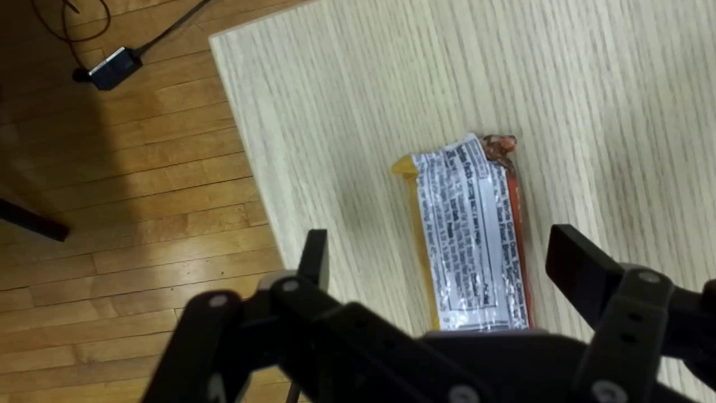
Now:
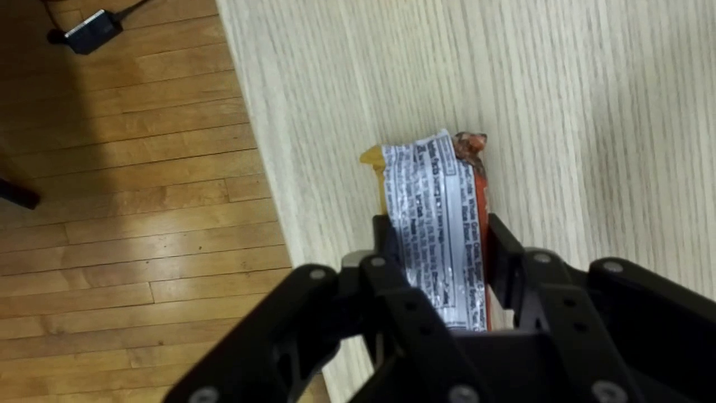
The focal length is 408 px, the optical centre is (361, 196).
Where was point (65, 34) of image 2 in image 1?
[88, 73]
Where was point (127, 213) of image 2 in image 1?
[151, 241]
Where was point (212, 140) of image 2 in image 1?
[231, 166]
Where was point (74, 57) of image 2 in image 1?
[97, 94]
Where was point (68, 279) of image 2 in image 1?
[97, 308]
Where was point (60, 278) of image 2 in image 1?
[90, 307]
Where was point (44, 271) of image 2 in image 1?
[74, 301]
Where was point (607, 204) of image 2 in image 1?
[628, 232]
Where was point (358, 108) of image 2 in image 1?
[358, 145]
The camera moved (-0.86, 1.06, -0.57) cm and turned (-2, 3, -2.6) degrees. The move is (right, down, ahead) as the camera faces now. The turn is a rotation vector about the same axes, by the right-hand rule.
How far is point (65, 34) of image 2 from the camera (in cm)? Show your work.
Same point in image 1: (88, 73)
Lens distortion: small
With the camera's turn undone = (88, 73) rotated by (2, -3, 2.6) degrees = (59, 39)
Shift in x = 59 - 65 = -6 px, too small to triangulate
Depth: about 88.5 cm
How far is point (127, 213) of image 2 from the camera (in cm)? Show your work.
Same point in image 1: (151, 241)
Lens distortion: small
With the camera's turn undone = (151, 241) rotated by (2, -3, 2.6) degrees = (122, 217)
Shift in x = 122 - 127 = -5 px, too small to triangulate
Depth: about 97.9 cm
